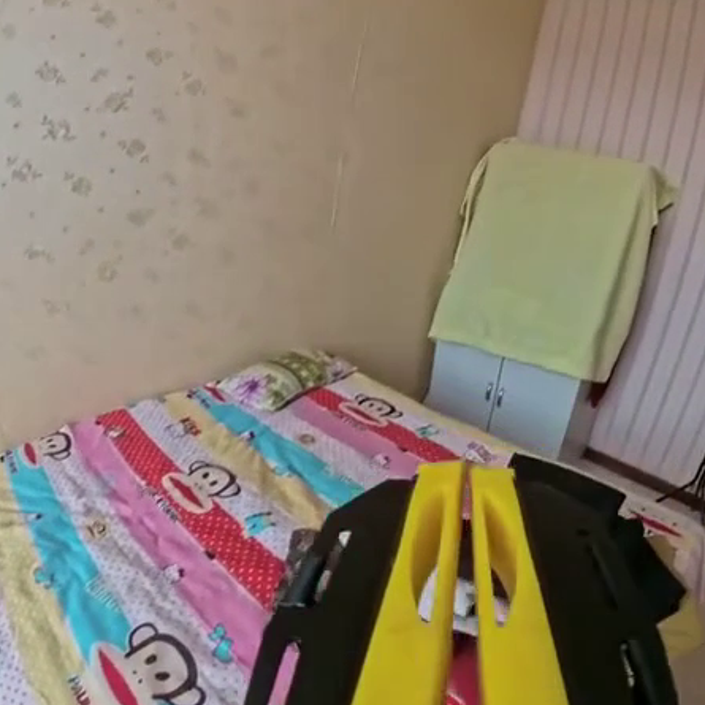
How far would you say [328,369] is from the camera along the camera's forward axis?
2366mm

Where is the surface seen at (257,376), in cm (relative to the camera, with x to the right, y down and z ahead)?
(-46.6, 10.3, 222.3)

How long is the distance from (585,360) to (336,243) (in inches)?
63.40

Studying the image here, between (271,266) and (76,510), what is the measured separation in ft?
4.747

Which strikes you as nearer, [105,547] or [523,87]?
[105,547]

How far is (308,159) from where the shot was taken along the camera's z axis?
2289mm

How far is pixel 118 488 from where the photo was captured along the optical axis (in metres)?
1.483

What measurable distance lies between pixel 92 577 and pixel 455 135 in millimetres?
3027

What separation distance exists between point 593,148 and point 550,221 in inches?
28.55

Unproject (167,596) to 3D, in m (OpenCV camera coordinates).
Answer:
(-0.520, 0.586, 1.024)

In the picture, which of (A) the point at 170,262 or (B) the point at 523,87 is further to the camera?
(B) the point at 523,87

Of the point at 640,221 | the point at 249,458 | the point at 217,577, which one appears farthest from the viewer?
the point at 640,221

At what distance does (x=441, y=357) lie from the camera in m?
3.149

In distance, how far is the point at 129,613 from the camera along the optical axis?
966 millimetres

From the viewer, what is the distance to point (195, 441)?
176.8 centimetres

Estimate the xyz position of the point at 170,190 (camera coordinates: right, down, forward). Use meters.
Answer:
(-0.807, -0.724, 1.909)

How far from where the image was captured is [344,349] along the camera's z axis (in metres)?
2.810

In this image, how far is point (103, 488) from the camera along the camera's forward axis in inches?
58.04

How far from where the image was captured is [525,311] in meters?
2.747

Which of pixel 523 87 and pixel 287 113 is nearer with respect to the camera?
pixel 287 113

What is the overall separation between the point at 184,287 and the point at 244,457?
0.893 metres

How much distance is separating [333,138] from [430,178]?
0.785 metres

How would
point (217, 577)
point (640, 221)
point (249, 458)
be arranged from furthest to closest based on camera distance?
point (640, 221)
point (249, 458)
point (217, 577)
